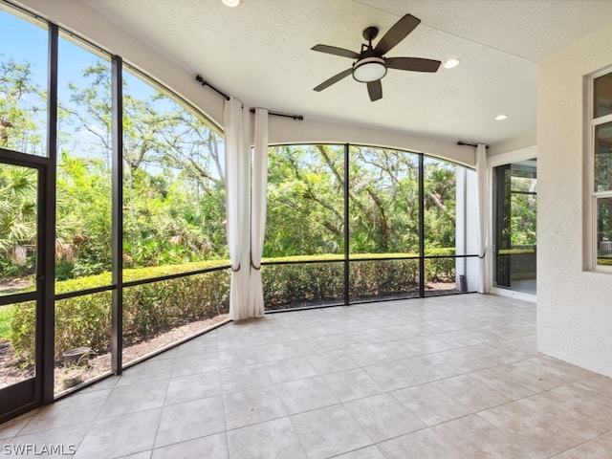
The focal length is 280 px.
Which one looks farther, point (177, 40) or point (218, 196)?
point (218, 196)

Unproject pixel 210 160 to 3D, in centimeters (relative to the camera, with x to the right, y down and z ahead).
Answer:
(-151, -110, 448)

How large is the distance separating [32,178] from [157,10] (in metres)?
1.72

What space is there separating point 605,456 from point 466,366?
3.75 ft

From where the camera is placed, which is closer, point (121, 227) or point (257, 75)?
point (121, 227)

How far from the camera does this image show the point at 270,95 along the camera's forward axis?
3979mm

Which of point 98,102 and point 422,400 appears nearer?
point 422,400

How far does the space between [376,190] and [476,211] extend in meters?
2.18

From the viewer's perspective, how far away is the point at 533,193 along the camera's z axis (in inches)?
218

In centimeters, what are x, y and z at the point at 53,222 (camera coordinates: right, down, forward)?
(-202, -6, 226)

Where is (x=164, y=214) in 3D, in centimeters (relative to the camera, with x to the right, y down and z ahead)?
(-197, -21, 394)

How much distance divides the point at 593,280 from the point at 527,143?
12.4 feet

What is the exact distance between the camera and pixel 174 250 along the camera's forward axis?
13.2 feet

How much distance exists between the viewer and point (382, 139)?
5410mm

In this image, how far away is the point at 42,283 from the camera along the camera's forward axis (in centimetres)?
222

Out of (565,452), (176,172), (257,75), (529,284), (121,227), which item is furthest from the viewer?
(529,284)

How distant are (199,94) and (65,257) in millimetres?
2370

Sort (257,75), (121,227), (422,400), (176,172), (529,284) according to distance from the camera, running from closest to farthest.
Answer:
(422,400), (121,227), (257,75), (176,172), (529,284)

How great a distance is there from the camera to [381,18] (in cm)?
247

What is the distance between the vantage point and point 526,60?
3.15 metres

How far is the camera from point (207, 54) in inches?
120

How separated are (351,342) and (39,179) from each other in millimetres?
3408

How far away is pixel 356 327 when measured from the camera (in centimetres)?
402
